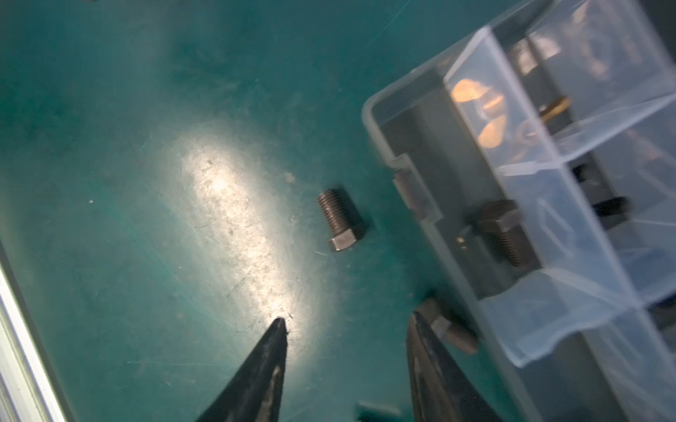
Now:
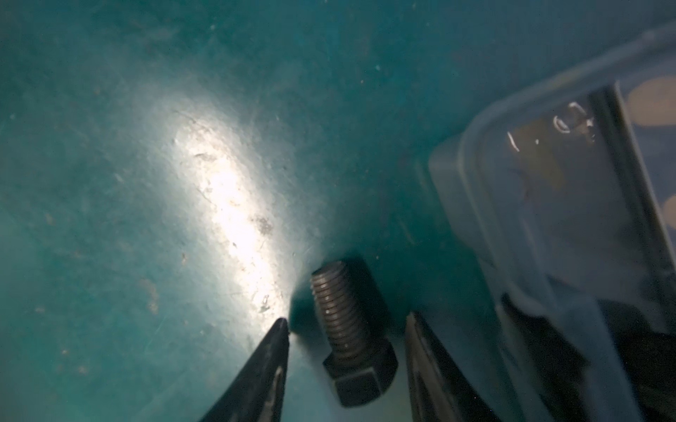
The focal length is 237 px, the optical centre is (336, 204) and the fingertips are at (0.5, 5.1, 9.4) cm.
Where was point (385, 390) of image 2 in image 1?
[357, 239]
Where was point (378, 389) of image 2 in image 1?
[355, 237]
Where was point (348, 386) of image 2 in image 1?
[340, 240]
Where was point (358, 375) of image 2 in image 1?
[344, 234]
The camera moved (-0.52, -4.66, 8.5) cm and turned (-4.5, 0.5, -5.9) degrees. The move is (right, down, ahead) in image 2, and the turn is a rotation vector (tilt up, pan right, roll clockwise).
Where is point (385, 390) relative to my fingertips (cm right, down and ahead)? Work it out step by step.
Match in image 1: (357, 239)
Lens distortion: small
With the camera's turn undone = (357, 239) rotated by (4.5, -0.5, 5.9) degrees = (352, 222)
Shift in y = 222 - 390 = -168 px
Pixels from centre = 222 - 204 = 18 px
Depth = (focal length × move down - pixels from centre × move ahead) / shift = (237 × (-4.66) - 18 × 8.5) / (-168) = (-1104.42 - 153) / (-168) = -1257.42 / (-168) = 7.5 cm
Right of the camera ≈ 1.5 cm
Down from the camera ≈ 5.5 cm
From the fingertips = (right, down, depth) - fingertips = (1.5, 5.5, 7.5) - (0.5, 5.1, 9.4) = (1.0, 0.4, -1.9) cm
Between the fingers? yes
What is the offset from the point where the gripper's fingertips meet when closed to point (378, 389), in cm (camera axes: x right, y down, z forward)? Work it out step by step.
Match in image 1: (355, 237)
Lens distortion: small
With the camera's turn undone = (355, 237) rotated by (4.5, -0.5, 5.9) degrees = (350, 220)
Shift in y = 220 - 389 = -169 px
Pixels from centre = 220 - 204 = 16 px
Depth = (focal length × move down - pixels from centre × move ahead) / shift = (237 × (-4.66) - 16 × 8.5) / (-169) = (-1104.42 - 136) / (-169) = -1240.42 / (-169) = 7.3 cm
Right of the camera ≈ 1.3 cm
Down from the camera ≈ 5.3 cm
From the fingertips = (right, down, depth) - fingertips = (1.3, 5.3, 7.3) - (0.5, 5.1, 9.4) = (0.8, 0.2, -2.1) cm
Between the fingers? yes
